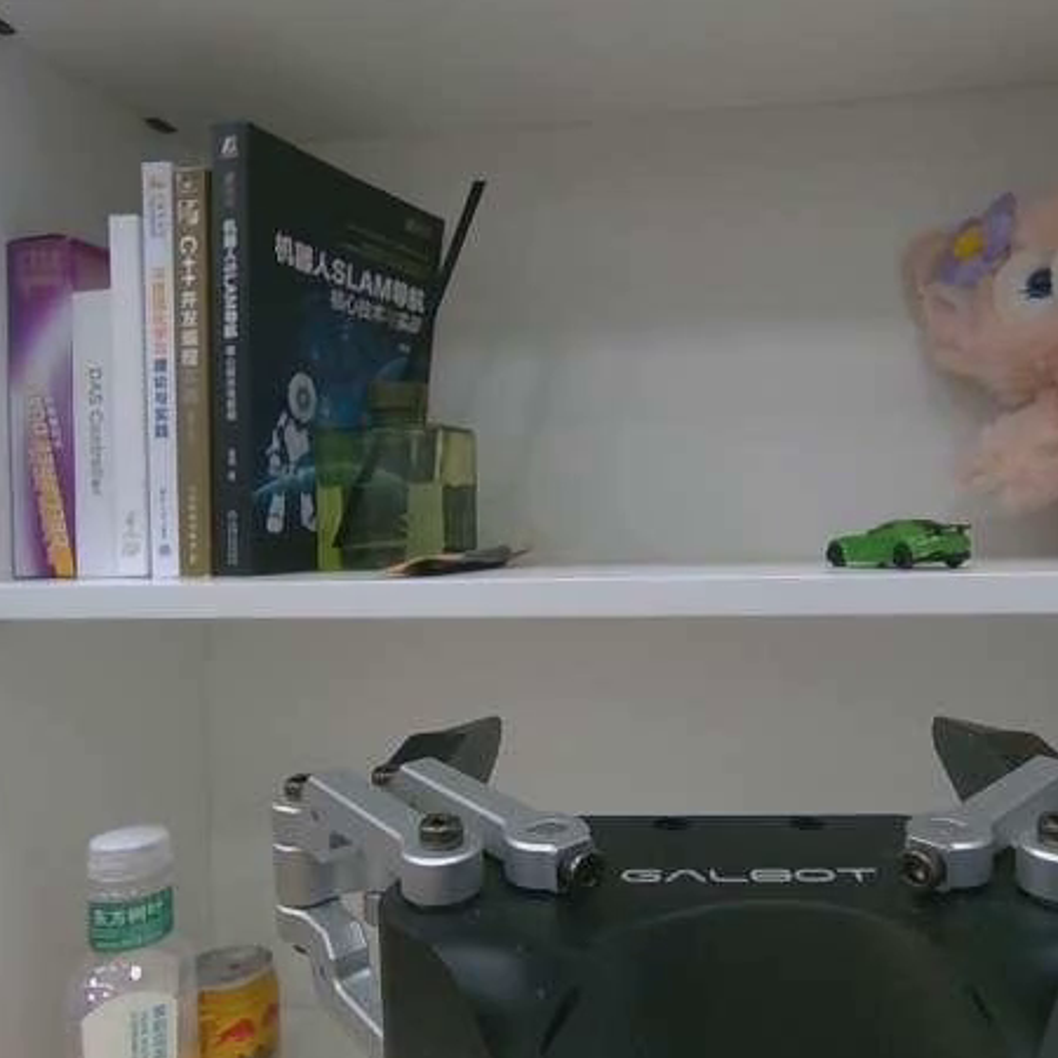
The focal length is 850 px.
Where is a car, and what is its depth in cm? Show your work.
Location: (901, 544)
Edge pixels: (828, 544), (969, 544)
Size in the image = 969 - 828 = 141 px
Actual size ≈ 7.6 cm
Distance from the camera = focal length · actual size / size in the image = 850 · 7.6 / 141 = 45.8 cm
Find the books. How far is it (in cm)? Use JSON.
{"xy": [222, 358], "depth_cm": 51.1}
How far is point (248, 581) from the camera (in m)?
0.491
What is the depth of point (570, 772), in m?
0.680
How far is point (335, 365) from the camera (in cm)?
58.0
